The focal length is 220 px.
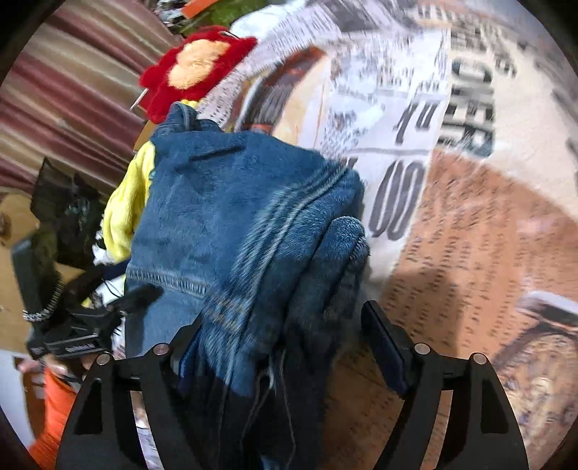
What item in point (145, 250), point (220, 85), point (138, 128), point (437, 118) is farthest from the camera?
point (138, 128)

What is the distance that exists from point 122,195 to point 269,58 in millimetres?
301

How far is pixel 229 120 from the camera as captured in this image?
9.26 inches

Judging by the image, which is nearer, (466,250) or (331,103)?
(466,250)

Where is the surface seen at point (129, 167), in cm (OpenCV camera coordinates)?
(-24.0, -11.2, 25.1)

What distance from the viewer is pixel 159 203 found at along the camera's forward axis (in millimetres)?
162

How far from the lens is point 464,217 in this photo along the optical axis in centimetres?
9.9

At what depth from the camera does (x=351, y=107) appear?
179 mm

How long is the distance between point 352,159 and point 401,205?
0.212 feet

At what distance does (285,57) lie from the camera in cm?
20.6

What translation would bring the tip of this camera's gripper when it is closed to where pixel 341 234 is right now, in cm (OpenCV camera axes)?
(2.5, -4.1, -1.6)

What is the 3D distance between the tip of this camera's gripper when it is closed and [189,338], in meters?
0.065

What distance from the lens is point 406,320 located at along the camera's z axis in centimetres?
10.4

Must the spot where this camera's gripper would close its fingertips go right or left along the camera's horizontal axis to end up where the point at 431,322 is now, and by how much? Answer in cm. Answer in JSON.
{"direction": "right", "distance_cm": 7.4}

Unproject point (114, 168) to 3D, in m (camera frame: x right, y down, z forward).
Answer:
(-1.324, -0.562, 1.198)

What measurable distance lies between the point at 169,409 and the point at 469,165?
186mm

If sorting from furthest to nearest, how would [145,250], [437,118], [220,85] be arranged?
[220,85], [145,250], [437,118]

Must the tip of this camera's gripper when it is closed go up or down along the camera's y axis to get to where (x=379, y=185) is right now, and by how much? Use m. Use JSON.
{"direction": "up", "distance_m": 0.076}

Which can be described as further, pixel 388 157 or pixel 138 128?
pixel 138 128

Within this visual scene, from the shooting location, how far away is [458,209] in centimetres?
10.1

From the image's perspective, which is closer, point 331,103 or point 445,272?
point 445,272

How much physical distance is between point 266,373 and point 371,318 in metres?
0.056

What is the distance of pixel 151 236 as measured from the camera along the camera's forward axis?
0.164m

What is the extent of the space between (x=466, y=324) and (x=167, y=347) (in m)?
0.145

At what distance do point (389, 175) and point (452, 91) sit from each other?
0.103 m

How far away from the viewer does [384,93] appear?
0.158 metres

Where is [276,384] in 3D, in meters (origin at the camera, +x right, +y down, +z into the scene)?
(-0.007, 0.065, 0.089)
